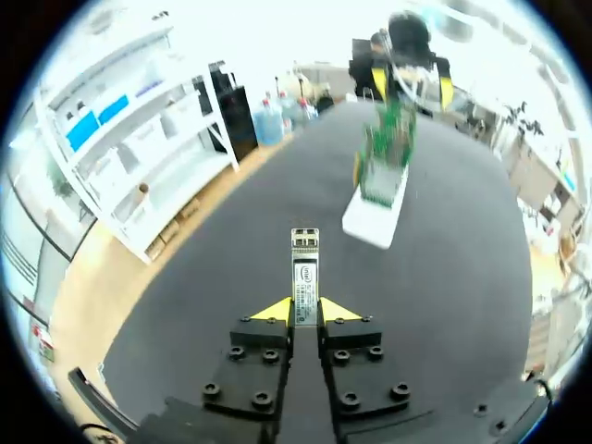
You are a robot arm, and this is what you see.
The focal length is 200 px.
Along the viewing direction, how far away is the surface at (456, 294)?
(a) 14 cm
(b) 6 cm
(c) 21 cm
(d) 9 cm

c

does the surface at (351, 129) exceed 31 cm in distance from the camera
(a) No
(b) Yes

b

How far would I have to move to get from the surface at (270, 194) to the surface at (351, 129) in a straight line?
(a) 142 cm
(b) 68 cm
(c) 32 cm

c

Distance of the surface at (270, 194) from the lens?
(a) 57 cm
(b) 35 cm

b

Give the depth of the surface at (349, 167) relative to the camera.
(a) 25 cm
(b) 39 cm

b

